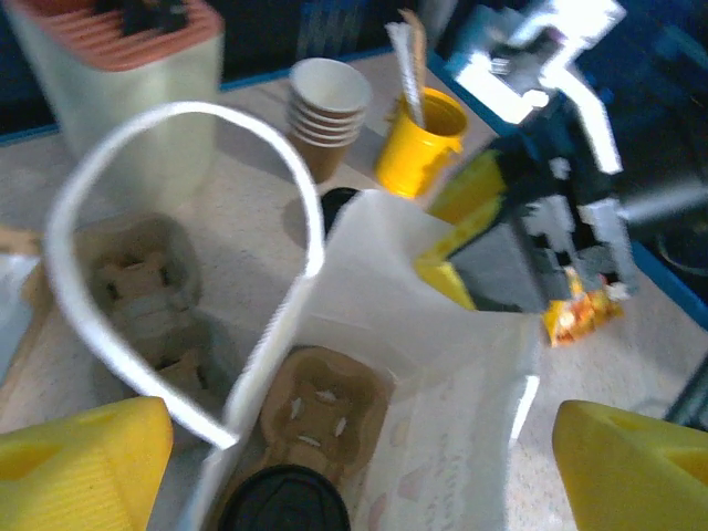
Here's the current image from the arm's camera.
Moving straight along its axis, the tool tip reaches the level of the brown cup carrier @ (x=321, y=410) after 9.6 in.
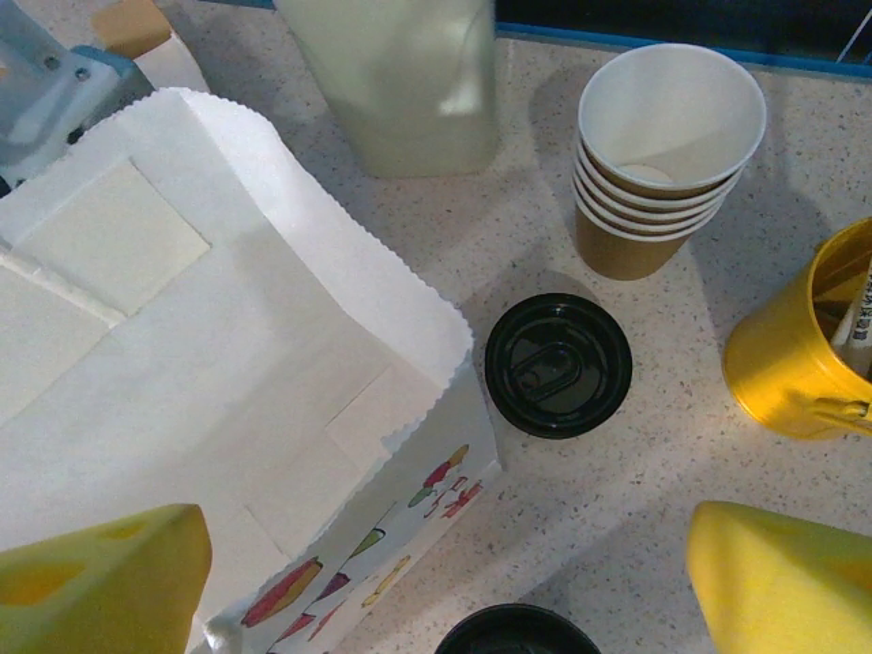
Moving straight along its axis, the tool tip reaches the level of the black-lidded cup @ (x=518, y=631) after 3.3 in.
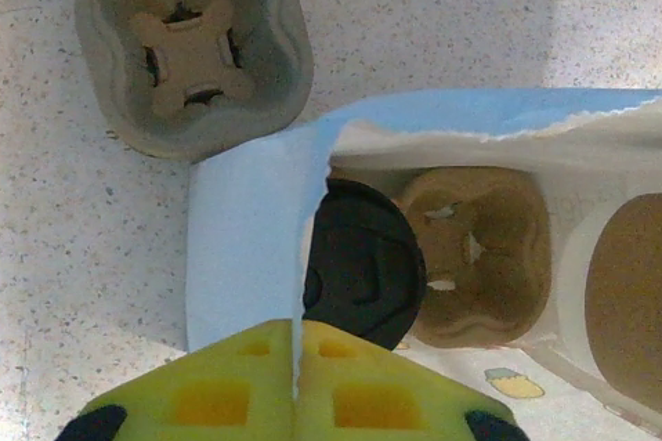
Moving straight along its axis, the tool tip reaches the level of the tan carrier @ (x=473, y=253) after 6.6 in.
